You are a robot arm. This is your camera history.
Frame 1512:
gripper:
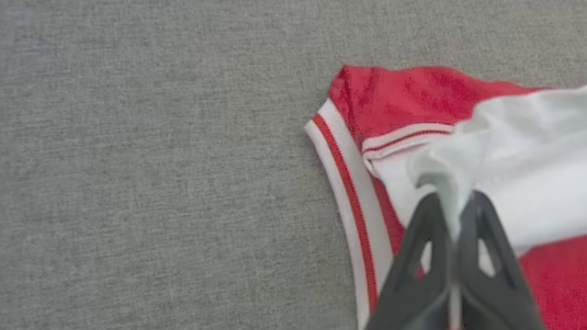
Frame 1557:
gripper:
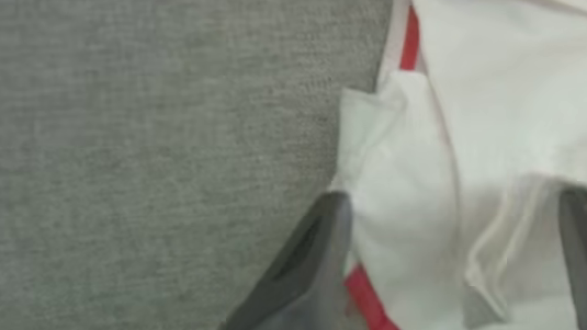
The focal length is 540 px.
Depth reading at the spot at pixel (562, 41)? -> approx. 120 mm
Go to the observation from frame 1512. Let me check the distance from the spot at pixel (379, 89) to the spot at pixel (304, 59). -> approx. 34 mm
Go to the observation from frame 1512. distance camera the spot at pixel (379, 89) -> approx. 213 mm
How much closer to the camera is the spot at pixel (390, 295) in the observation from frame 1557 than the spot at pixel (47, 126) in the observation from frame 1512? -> 98 mm
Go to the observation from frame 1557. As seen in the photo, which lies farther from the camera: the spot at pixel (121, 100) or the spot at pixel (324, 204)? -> the spot at pixel (121, 100)
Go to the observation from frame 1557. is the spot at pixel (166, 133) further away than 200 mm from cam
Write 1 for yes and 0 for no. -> 0
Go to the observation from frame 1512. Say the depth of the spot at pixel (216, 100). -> approx. 219 mm
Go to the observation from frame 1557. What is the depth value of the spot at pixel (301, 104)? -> approx. 132 mm
